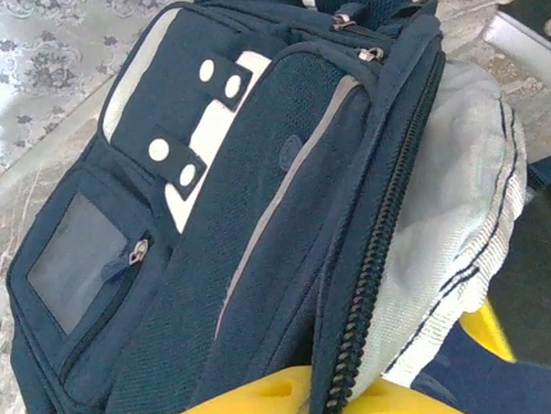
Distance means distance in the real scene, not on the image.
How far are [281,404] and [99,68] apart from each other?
1.608ft

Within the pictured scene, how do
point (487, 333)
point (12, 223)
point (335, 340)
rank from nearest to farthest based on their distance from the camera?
point (335, 340) < point (487, 333) < point (12, 223)

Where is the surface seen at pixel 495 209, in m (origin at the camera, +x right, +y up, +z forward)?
(0.043, -0.001, 0.097)

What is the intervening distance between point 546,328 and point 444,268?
8.0 centimetres

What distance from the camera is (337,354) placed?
0.073 m

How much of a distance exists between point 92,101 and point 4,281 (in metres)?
0.189

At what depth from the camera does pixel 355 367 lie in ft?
0.242

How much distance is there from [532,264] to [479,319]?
3.1cm

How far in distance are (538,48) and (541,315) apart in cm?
8.2

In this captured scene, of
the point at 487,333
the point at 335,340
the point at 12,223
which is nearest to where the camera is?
the point at 335,340

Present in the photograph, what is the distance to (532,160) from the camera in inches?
12.84

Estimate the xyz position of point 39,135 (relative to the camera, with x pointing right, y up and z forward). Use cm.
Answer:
(-24.0, 7.3, 52.7)

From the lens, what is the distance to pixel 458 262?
0.307 ft

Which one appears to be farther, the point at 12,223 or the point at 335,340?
the point at 12,223

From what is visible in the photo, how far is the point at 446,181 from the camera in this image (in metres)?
0.100

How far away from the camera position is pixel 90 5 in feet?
1.463

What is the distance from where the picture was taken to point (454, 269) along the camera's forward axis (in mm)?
94

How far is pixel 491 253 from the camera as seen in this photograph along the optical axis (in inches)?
3.80

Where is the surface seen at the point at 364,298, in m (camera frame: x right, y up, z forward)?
(0.014, -0.014, 0.078)

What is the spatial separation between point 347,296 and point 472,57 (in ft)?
1.093

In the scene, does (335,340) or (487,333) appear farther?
(487,333)

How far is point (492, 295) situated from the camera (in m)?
0.162
